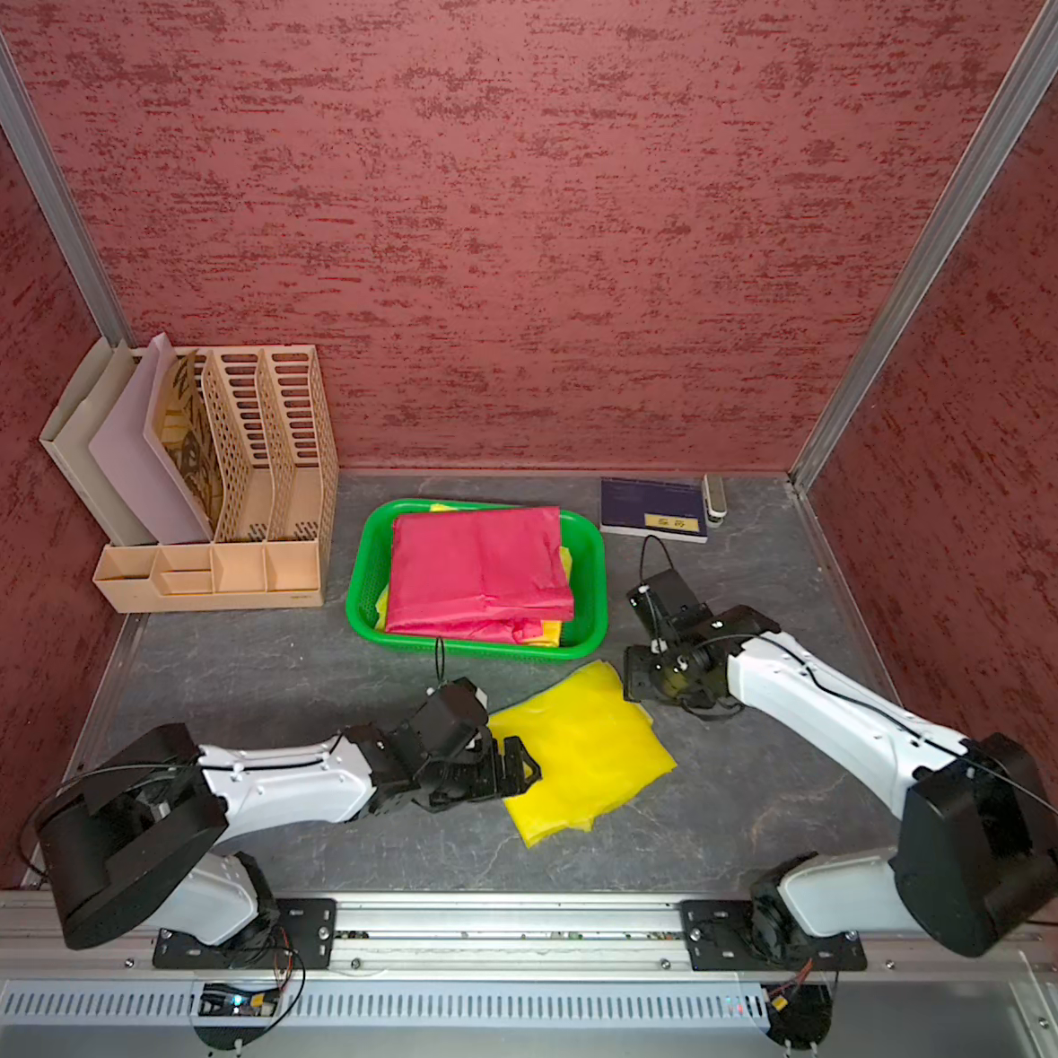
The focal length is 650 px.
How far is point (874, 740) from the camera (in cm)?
48.0
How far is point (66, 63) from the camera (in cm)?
75.9
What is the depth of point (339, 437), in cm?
119.7
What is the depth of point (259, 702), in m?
0.94
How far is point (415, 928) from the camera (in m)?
0.78
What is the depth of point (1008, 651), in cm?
80.5
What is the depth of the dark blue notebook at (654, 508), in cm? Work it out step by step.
True size ~ 18.5 cm
Opposite edges: (602, 505), (706, 512)
Size in pixels = sqrt((706 - 602)**2 + (512 - 505)**2) = 104 px
Depth = focal length * true size / size in pixels = 650 * 18.5 / 104 = 115.6 cm
